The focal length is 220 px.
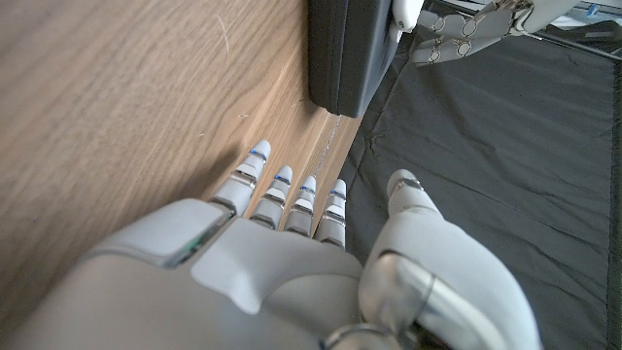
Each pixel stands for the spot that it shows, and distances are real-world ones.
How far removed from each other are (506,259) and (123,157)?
0.85 m

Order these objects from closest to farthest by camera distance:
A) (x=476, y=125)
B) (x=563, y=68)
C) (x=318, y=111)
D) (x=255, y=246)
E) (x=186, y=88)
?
(x=255, y=246) < (x=186, y=88) < (x=318, y=111) < (x=476, y=125) < (x=563, y=68)

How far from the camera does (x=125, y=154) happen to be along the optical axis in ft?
0.37

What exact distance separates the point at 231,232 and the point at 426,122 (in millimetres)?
853

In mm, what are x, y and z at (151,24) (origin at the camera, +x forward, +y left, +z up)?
(104, 79, 70)

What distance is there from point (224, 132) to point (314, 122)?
0.19 metres

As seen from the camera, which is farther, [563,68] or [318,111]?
[563,68]

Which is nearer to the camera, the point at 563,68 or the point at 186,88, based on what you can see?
the point at 186,88

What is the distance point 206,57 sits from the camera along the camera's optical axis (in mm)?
136

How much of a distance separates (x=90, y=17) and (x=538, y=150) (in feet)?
3.50

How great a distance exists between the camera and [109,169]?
4.27 inches

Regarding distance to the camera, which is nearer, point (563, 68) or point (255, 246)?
point (255, 246)

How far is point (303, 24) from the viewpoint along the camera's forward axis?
0.22 m

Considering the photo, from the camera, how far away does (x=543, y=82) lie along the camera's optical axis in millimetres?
826

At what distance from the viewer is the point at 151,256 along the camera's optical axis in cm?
5.7

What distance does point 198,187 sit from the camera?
0.17 meters

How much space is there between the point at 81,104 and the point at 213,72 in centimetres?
7.2

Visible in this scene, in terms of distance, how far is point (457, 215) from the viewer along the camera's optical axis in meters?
0.67

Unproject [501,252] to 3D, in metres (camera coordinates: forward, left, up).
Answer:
(0.628, -0.541, -0.187)

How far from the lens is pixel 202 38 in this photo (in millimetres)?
129

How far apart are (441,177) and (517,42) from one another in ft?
2.27

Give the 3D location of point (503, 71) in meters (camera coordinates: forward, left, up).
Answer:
(0.843, -0.738, 0.401)

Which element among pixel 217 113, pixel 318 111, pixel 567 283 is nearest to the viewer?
pixel 217 113
